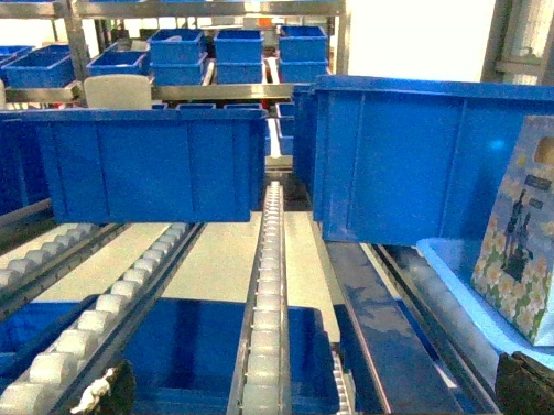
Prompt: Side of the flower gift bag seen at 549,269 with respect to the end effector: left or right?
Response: right

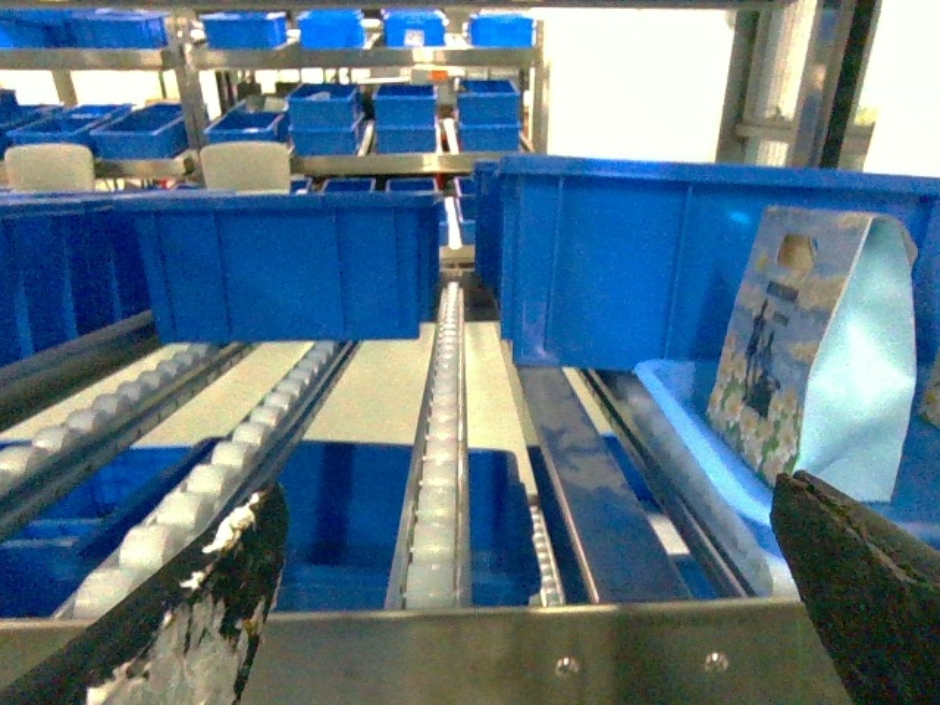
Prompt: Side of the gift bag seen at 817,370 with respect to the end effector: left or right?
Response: right

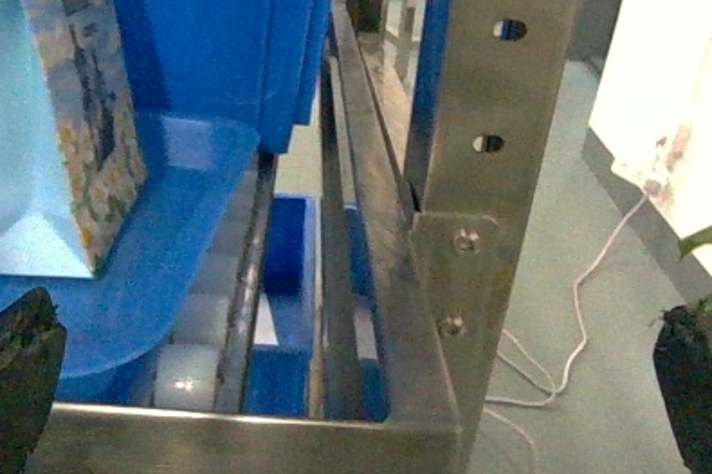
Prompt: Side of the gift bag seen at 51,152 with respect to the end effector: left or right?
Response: left

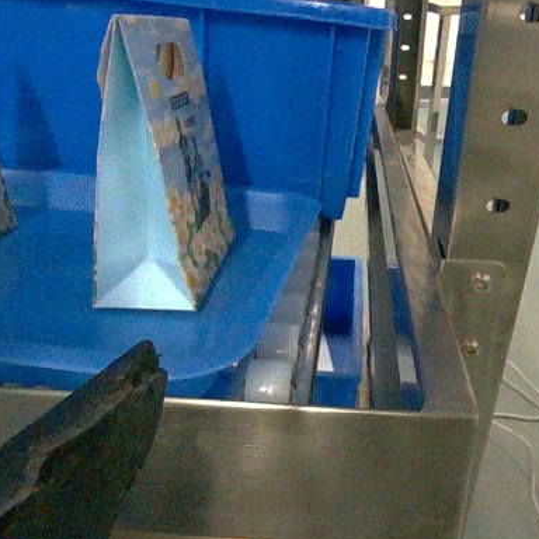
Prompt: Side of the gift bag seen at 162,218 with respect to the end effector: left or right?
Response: left

